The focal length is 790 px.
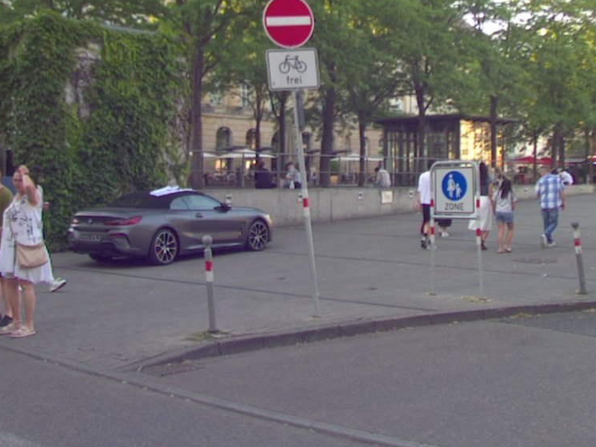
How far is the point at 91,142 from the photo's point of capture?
1758 cm

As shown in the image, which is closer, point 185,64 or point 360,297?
point 360,297

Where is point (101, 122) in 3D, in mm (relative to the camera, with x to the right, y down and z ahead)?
(-4500, -2232, 17816)

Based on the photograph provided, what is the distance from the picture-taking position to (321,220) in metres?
23.9

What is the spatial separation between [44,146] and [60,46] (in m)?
2.14

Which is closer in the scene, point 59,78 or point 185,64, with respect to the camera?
point 59,78

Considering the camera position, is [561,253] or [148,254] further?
[561,253]

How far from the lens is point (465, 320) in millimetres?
9334

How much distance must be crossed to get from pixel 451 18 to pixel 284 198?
42.4ft

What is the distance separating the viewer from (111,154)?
18001 mm

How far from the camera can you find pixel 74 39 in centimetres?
1723

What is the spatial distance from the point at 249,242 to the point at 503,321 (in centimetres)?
812

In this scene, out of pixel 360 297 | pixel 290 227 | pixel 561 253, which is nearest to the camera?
pixel 360 297

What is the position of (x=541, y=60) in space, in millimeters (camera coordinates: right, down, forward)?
(11032, -7219, 36426)

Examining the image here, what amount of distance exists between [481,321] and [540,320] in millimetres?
674

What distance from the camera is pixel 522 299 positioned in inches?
407

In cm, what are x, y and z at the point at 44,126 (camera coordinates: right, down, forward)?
(-549, -203, 1685)

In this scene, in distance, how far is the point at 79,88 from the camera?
1748 centimetres

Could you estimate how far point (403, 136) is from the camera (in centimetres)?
5365

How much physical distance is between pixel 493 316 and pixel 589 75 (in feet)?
122

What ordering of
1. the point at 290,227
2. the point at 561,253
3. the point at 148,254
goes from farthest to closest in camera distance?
the point at 290,227 > the point at 561,253 > the point at 148,254

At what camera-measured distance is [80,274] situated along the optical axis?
13.8 metres

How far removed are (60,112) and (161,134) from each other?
2.76m
